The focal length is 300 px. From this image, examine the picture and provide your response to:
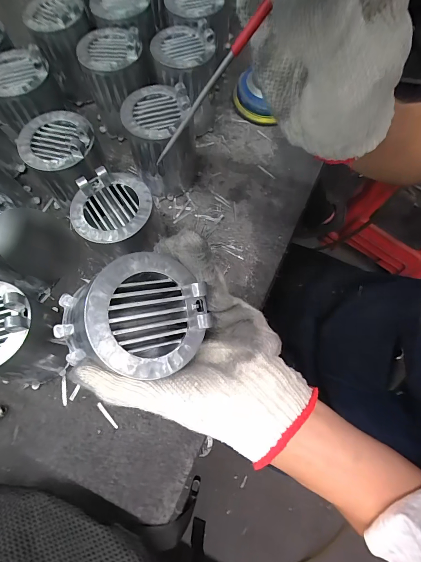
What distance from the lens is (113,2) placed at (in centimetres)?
44.5

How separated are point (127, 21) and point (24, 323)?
1.433 ft

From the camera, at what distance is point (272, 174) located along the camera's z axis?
46.8 cm

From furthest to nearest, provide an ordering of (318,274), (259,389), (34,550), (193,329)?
(318,274) > (34,550) > (193,329) > (259,389)

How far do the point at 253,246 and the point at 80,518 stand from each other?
0.354 m

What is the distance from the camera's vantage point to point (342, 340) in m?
0.434

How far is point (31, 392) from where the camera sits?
0.358 meters

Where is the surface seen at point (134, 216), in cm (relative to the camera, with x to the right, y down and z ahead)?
(-8.0, -6.8, 31.2)

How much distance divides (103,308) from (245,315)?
10.5 centimetres

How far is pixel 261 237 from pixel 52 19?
0.424 meters

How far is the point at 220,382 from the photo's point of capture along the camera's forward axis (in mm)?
204

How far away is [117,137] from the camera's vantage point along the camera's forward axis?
49.1 centimetres

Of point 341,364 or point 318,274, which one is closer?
point 341,364

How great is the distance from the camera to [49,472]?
33.0 centimetres

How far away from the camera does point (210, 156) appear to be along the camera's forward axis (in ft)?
1.569

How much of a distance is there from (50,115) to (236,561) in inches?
48.65

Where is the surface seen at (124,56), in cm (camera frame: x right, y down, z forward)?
(-11.6, -30.1, 39.9)

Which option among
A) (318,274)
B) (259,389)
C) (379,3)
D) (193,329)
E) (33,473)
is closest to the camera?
(379,3)

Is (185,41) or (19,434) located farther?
(185,41)

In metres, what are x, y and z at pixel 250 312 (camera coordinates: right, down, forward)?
(0.032, 0.025, 0.235)

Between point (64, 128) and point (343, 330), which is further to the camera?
point (343, 330)

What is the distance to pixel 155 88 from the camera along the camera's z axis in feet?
1.226

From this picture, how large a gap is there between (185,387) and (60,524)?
0.201 metres
